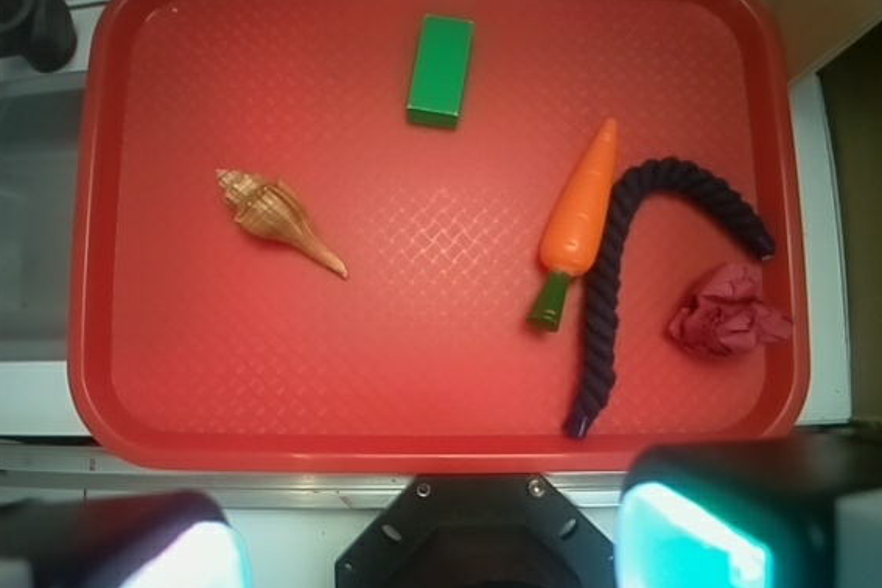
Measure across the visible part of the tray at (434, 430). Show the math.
True size ≈ 40.9 cm
Edges: (77, 217), (797, 217)
Size in pixels = 797 − 77 = 720 px
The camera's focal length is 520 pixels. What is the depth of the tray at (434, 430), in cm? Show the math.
Depth = focal length × true size ÷ size in pixels = 520 × 40.9 ÷ 720 = 29.5 cm
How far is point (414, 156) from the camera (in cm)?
29.4
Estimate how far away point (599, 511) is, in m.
0.28
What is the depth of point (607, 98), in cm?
29.9
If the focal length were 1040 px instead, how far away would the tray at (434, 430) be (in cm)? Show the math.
Depth = focal length × true size ÷ size in pixels = 1040 × 40.9 ÷ 720 = 59.1 cm
